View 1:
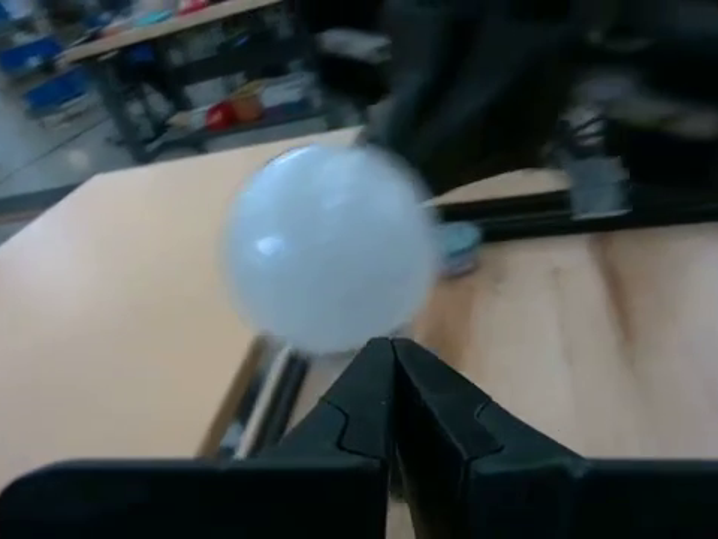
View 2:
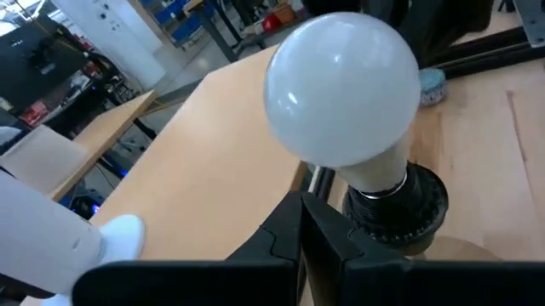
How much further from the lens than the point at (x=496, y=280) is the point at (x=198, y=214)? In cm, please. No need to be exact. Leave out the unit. 55
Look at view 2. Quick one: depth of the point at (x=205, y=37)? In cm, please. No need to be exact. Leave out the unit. 539
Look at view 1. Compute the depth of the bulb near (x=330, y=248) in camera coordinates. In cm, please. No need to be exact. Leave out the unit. 13
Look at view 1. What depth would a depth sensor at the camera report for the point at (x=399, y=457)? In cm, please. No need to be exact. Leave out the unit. 9
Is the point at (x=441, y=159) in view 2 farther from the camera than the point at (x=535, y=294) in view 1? No.
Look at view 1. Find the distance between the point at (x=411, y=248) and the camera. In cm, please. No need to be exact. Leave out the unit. 14
